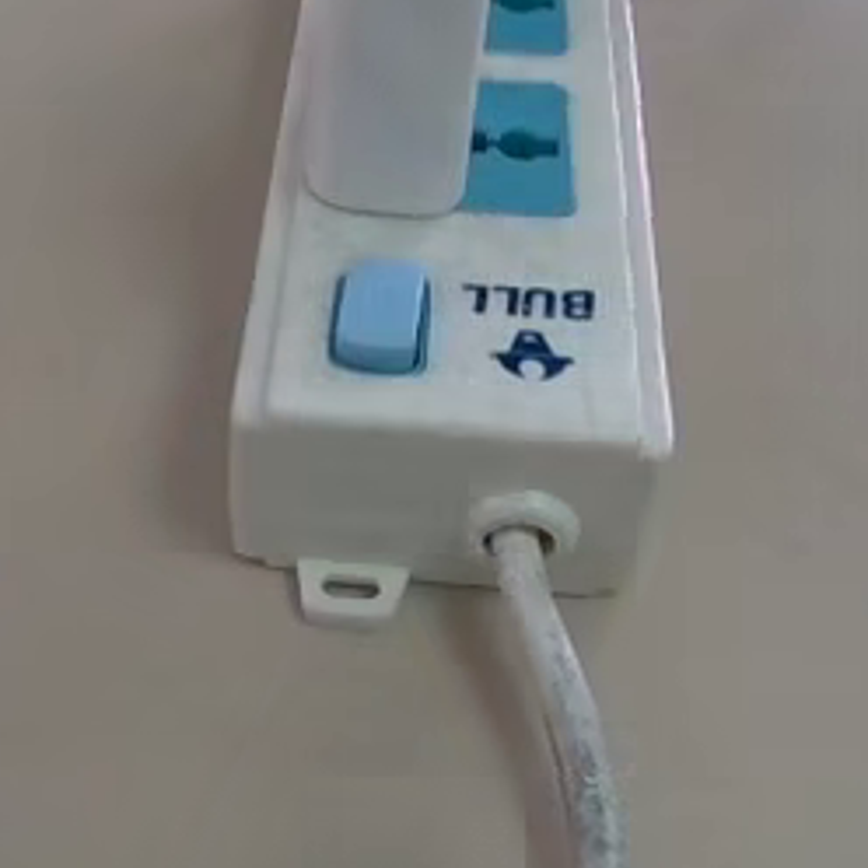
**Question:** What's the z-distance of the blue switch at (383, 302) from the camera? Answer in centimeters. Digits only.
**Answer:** 18.5

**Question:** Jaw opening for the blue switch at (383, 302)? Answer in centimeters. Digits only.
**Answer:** 1.3

